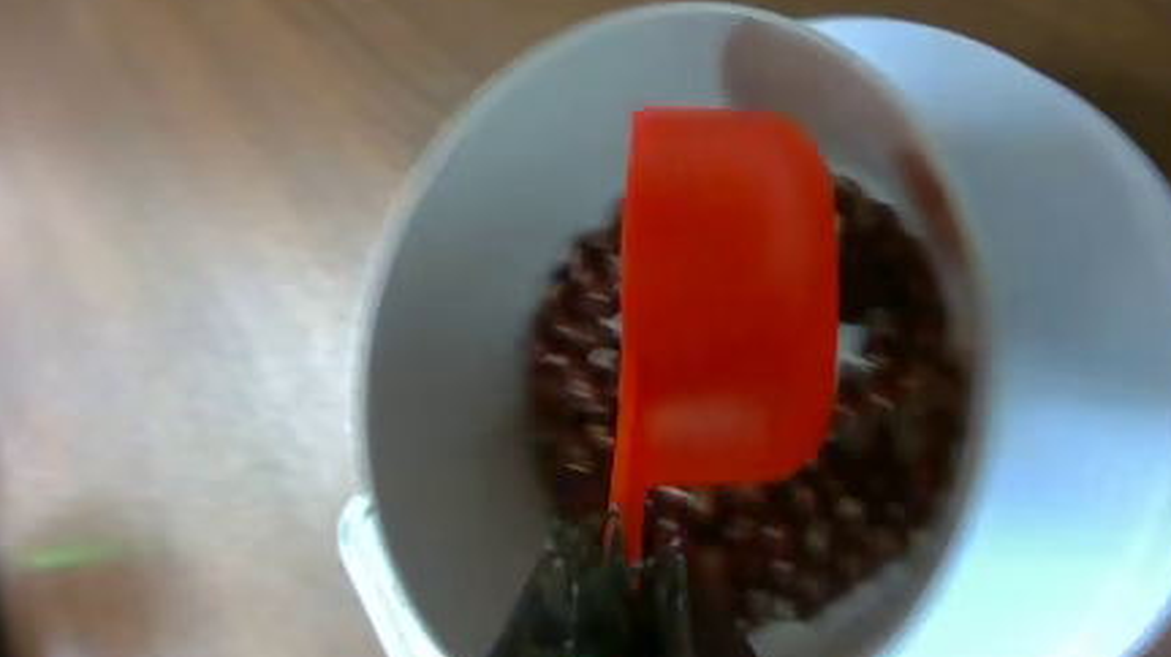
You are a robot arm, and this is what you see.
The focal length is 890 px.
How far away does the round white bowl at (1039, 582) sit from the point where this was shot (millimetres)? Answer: 145
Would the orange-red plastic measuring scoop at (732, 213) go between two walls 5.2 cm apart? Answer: yes
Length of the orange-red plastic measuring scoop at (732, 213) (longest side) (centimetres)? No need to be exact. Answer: 5
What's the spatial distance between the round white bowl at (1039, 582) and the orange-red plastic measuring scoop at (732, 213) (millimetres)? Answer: 88
